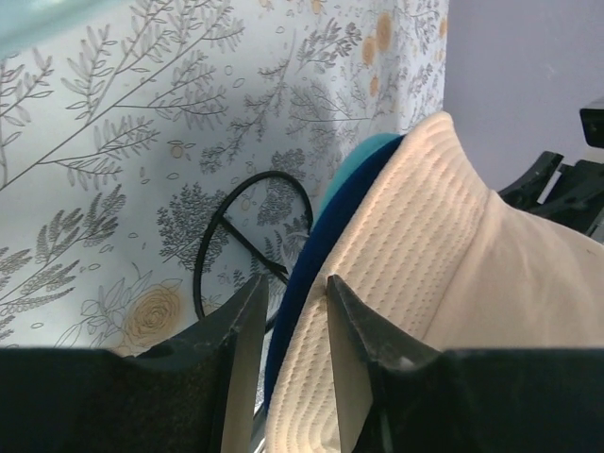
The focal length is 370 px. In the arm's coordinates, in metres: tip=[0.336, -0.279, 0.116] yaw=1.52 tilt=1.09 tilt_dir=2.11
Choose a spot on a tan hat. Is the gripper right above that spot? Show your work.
Tan hat: at (462, 269)
Where the gripper would land: (139, 230)
Error right in the image ~ 0.061 m
Error up in the image ~ -0.008 m
Image right, in the arm's axes = (cos(yaw), sin(yaw)) = (cos(1.52), sin(1.52)) = (0.051, 0.999)
Image up, in the arm's axes = (-sin(yaw), cos(yaw)) = (-0.999, 0.051)
Move = error right * image right + error up * image up = 0.061 * (0.051, 0.999) + (-0.008) * (-0.999, 0.051) = (0.011, 0.061) m
New position = tip + move = (0.336, -0.279) + (0.011, 0.061) = (0.347, -0.218) m
Length of the move = sqrt(0.011**2 + 0.061**2) = 0.062 m
Lined up (within 0.02 m)? 0.062 >= 0.02, so no
